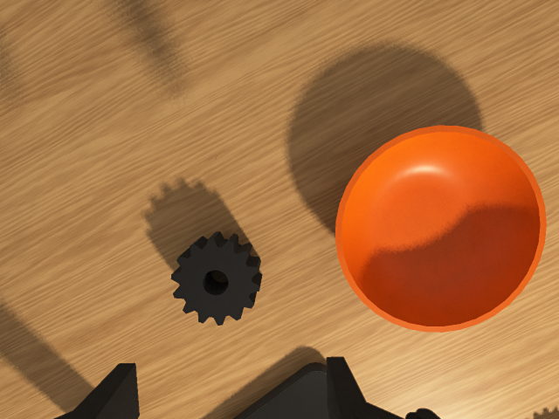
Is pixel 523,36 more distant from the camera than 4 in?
Yes
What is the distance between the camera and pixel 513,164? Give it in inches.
7.0
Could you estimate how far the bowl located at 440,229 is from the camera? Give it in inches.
8.1
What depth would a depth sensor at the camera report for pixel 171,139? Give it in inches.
8.1
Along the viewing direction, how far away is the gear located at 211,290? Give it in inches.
7.8
